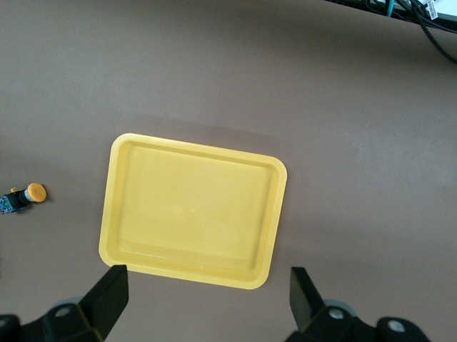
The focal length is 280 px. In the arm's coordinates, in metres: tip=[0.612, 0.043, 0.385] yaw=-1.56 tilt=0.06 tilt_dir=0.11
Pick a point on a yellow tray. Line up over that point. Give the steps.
Yellow tray: at (193, 209)
Going straight down, the gripper lands at: (224, 190)
Gap right in the image ≈ -0.062 m
Gap up in the image ≈ -0.038 m
Image right, in the arm's axes = (cos(yaw), sin(yaw)) = (cos(-1.56), sin(-1.56)) = (0.011, -1.000)
Image up, in the arm's axes = (-sin(yaw), cos(yaw)) = (1.000, 0.011)
Move = gap right × image right + gap up × image up = -0.062 × (0.011, -1.000) + (-0.038) × (1.000, 0.011) = (-0.039, 0.062) m
New position = tip + move = (0.612, 0.043) + (-0.039, 0.062) = (0.573, 0.105) m
Distance to move = √((-0.039)² + 0.062²) = 0.073 m
Lined up before moving (within 0.02 m)? 0.073 ≥ 0.02, so no
